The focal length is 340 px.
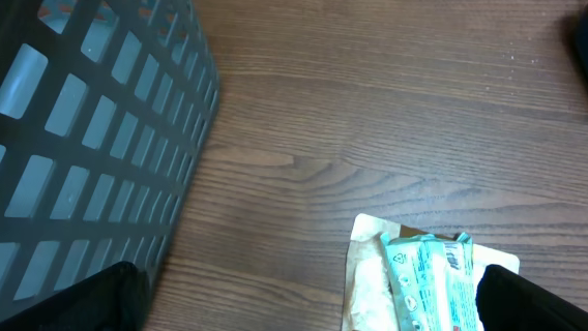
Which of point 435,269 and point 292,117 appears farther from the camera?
point 292,117

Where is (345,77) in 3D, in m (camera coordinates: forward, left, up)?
(0.365, -0.056, 0.096)

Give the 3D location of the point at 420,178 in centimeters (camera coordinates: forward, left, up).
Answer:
(33.3, -12.7, -1.3)

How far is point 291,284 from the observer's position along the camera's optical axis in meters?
0.324

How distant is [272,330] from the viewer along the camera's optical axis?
31.6 cm

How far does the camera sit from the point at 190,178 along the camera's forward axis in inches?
13.16

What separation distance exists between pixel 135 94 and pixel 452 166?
0.288m

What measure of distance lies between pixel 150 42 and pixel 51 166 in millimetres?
93

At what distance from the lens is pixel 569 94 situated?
33.5 centimetres

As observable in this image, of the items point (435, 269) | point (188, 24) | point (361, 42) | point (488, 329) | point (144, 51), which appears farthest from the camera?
point (361, 42)

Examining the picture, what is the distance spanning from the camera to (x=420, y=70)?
35.7 cm

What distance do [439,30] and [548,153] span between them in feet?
0.560

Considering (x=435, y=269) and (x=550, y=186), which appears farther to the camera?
(x=550, y=186)

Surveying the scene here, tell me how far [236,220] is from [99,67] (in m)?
0.209

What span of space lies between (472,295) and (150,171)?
0.271m

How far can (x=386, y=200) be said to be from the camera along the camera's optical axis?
332mm

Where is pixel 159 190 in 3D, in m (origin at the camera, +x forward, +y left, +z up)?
(0.264, 0.104, -0.020)

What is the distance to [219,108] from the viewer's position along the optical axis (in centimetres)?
37.2

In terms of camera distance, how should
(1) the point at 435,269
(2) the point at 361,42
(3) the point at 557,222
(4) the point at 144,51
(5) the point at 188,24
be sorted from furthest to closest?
(2) the point at 361,42 → (3) the point at 557,222 → (1) the point at 435,269 → (5) the point at 188,24 → (4) the point at 144,51

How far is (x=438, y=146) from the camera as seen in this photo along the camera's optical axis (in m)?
0.338

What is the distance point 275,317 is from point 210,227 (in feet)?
0.356

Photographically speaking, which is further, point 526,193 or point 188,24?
point 526,193

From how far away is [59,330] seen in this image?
67 millimetres
